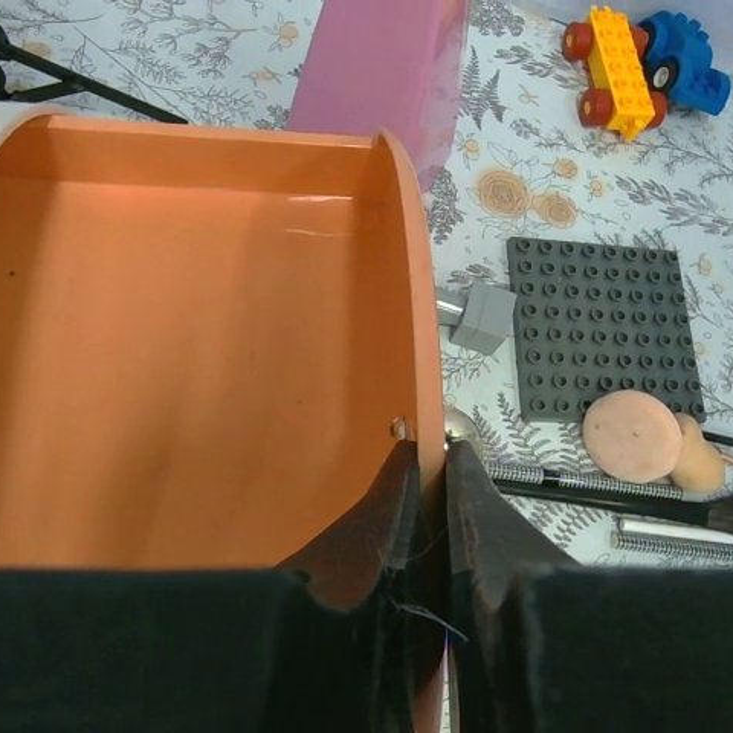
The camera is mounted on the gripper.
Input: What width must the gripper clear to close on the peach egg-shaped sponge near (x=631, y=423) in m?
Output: roughly 0.057 m
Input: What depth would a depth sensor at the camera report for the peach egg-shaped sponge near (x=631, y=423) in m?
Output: roughly 0.393 m
